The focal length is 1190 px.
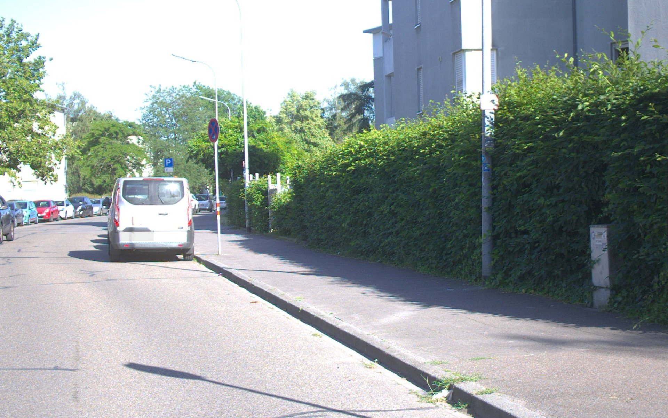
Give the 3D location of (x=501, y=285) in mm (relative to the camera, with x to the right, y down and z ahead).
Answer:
(2260, 1071, 15858)

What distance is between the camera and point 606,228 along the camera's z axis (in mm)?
12755

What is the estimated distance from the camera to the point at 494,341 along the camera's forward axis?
10914 mm

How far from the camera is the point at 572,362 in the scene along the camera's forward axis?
9.39 metres

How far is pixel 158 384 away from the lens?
31.3ft

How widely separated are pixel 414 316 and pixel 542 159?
8.99ft

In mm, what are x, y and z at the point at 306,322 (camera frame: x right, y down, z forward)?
(-302, 1390, 14168)

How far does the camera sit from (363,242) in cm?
2479

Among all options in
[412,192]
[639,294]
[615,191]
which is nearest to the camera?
[639,294]

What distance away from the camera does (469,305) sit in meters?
14.0

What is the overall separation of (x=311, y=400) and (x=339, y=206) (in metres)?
17.7

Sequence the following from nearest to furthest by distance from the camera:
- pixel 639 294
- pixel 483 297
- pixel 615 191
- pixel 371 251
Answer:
pixel 639 294 < pixel 615 191 < pixel 483 297 < pixel 371 251

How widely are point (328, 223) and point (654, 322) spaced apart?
1735cm

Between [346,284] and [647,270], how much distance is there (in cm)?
650

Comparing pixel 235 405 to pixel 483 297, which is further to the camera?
pixel 483 297

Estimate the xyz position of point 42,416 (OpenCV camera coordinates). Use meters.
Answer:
(-1.99, 1.45, 8.21)

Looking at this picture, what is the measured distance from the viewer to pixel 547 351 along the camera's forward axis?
10.1 m

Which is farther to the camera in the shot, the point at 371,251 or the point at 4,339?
the point at 371,251

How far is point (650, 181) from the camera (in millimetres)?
11738

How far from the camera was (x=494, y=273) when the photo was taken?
53.0 ft

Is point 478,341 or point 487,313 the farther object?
point 487,313

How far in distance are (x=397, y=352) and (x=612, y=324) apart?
2.43 meters

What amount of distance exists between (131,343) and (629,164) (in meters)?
5.35
